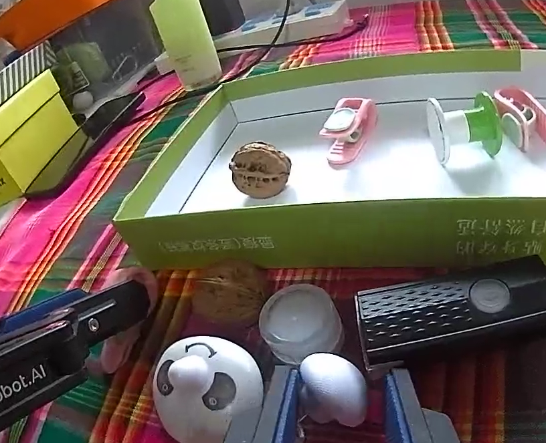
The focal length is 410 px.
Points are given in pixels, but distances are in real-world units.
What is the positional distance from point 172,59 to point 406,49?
0.772 feet

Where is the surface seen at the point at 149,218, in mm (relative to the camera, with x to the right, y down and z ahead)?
(-56, -2, 180)

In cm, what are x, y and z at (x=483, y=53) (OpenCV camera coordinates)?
(12.3, -10.8, 21.5)

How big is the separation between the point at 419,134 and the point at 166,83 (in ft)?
1.227

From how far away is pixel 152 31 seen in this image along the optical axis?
66.9 centimetres

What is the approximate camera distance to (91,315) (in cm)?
14.5

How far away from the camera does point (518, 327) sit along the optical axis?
0.103m

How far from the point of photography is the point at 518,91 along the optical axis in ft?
0.660

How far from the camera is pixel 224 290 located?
15.4cm

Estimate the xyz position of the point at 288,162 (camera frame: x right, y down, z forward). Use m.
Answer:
(0.008, -0.031, 0.216)

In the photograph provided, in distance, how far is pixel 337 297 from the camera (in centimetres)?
15.9

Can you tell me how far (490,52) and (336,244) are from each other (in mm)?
166

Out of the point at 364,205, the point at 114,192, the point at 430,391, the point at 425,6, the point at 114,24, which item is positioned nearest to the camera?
the point at 430,391

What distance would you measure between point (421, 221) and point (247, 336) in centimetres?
8.1

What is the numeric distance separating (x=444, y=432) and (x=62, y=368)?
105 millimetres

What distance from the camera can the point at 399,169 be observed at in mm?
205

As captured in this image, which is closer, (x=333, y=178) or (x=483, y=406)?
(x=483, y=406)

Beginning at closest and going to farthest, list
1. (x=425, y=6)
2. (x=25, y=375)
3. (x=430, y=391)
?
(x=25, y=375)
(x=430, y=391)
(x=425, y=6)

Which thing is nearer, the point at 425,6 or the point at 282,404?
the point at 282,404

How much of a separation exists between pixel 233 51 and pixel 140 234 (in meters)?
0.364

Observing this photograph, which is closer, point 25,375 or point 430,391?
point 25,375

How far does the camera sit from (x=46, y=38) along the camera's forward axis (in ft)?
1.692

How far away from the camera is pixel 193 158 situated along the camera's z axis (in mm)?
254
